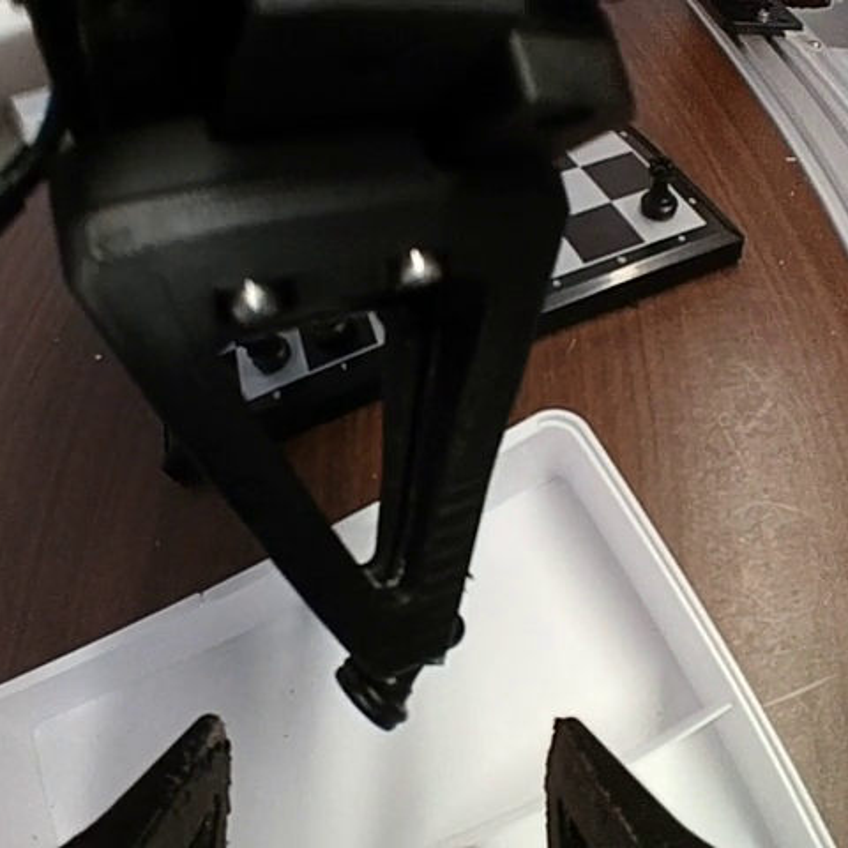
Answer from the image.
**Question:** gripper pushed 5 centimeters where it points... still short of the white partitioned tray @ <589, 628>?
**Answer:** Yes

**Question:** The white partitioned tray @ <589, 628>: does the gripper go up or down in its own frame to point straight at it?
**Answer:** For pointing at the white partitioned tray @ <589, 628>, the required vertical shift in the gripper frame is down.

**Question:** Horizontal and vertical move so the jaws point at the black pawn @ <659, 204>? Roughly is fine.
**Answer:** In the wrist camera view, aligning the jaws with the black pawn @ <659, 204> takes a move of 12 centimeters right and 9 centimeters up.

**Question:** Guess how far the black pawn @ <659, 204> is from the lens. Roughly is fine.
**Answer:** The depth of the black pawn @ <659, 204> is 23 centimeters.

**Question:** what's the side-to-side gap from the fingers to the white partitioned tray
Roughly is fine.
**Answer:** The horizontal offset in the image from the tool tip to the white partitioned tray is 7 centimeters right.

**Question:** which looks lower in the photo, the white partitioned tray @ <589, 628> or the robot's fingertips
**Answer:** In the photo, the robot's fingertips appear lower than the white partitioned tray @ <589, 628>.

